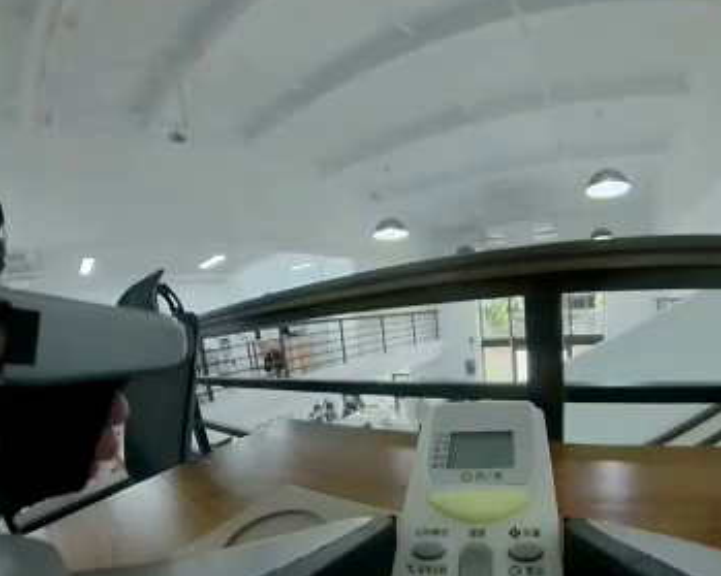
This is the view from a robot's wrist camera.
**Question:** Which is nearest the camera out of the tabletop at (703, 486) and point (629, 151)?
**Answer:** the tabletop at (703, 486)

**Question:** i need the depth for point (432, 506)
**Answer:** 0.08 meters

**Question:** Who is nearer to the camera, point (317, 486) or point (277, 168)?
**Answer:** point (317, 486)

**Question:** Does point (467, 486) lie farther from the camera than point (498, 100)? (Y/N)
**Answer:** N

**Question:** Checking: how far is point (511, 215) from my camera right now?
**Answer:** 5.77 meters

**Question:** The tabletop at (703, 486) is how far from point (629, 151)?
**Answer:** 5.85 meters

